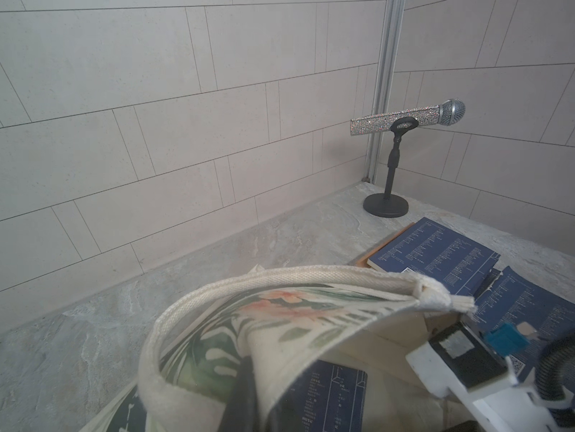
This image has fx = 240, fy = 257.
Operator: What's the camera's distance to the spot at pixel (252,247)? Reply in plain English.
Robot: The spot at pixel (252,247) is at a depth of 58.0 cm.
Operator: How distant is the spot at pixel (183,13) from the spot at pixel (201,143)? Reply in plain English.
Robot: Measured in 3D, the distance from the spot at pixel (201,143) to the spot at pixel (183,13) is 21.1 cm.
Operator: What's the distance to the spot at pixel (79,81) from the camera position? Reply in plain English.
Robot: The scene depth at the spot at pixel (79,81) is 36.7 cm.
